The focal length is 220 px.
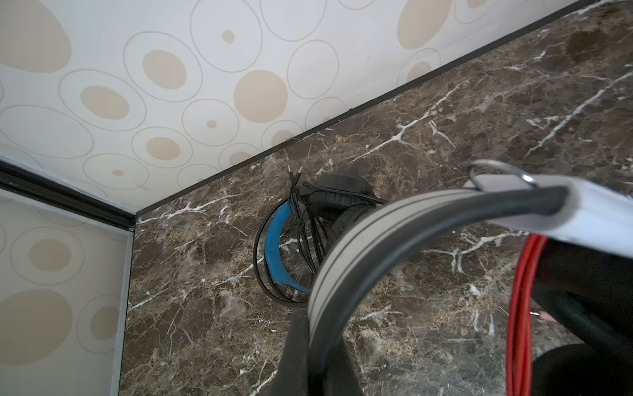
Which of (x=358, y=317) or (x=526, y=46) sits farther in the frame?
(x=526, y=46)

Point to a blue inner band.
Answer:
(273, 254)

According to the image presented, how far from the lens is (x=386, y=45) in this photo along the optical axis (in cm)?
43.1

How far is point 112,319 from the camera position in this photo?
0.46 metres

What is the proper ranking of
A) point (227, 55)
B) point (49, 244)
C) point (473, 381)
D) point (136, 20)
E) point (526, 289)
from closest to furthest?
point (526, 289) < point (473, 381) < point (136, 20) < point (227, 55) < point (49, 244)

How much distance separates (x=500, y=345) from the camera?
27.7 cm

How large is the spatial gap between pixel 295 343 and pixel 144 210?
0.64 metres

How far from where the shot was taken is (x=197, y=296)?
15.87 inches

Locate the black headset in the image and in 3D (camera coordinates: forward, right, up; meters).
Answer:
(338, 199), at (0.305, 0.030, -0.002)

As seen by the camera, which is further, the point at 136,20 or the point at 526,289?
the point at 136,20

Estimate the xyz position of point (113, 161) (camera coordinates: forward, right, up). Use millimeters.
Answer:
(433, -402, 68)

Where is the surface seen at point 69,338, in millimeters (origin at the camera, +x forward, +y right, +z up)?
(384, -436, -230)

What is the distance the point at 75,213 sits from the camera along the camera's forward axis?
45.8 centimetres

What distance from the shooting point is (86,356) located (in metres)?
0.40

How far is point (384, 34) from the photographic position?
41.4cm

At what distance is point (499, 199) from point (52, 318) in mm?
623

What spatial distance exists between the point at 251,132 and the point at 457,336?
48.4 cm

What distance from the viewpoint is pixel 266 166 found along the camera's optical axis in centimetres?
48.5

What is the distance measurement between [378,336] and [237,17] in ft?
1.55
